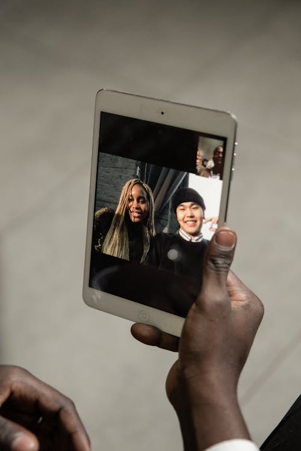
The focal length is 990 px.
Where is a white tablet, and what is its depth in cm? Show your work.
Position in the image: (153, 205)
Edge pixels: (137, 320), (168, 102)
Span in pixels = sqrt((168 - 137)**2 + (320 - 102)**2) = 220 px
True span ~ 19.5 cm
Depth = focal length * true span / span in pixels = 990 * 19.5 / 220 = 87.8 cm
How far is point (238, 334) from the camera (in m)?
0.80
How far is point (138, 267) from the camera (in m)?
0.89
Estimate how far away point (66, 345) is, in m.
1.12
